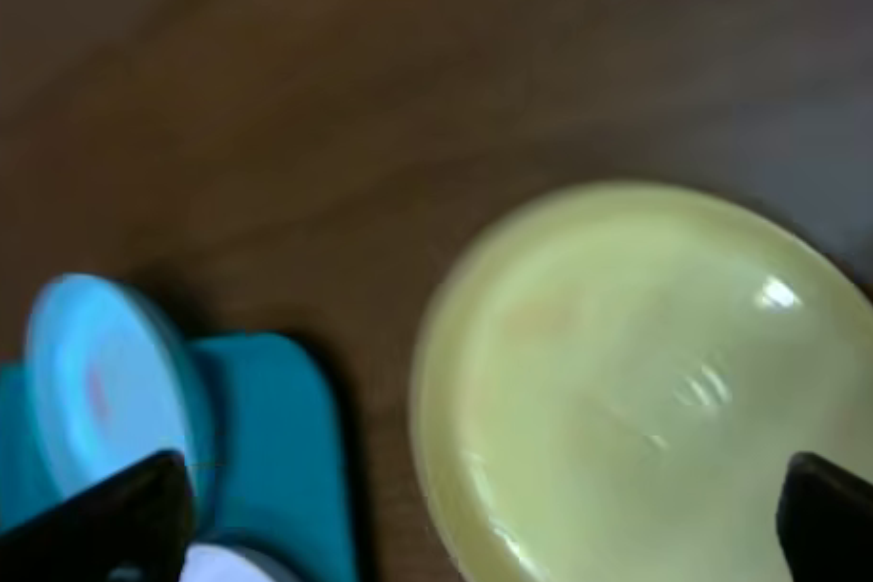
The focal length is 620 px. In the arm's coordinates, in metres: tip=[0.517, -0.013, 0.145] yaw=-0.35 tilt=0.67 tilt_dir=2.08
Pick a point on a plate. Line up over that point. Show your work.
Plate: at (670, 392)
Going straight down, the gripper lands at: (692, 357)
Gap right in the image: about -0.008 m
Gap up in the image: about -0.014 m
Image right, in the arm's axes = (cos(yaw), sin(yaw)) = (cos(-0.35), sin(-0.35)) = (0.939, -0.343)
Image up, in the arm's axes = (-sin(yaw), cos(yaw)) = (0.343, 0.939)
Move = gap right * image right + gap up * image up = -0.008 * (0.939, -0.343) + (-0.014) * (0.343, 0.939) = (-0.012, -0.010) m
New position = tip + move = (0.517, -0.013) + (-0.012, -0.010) = (0.505, -0.023) m
Length of the move = sqrt((-0.012)^2 + (-0.010)^2) = 0.016 m
Lined up before moving (within 0.02 m)? 0.016 < 0.02, so yes
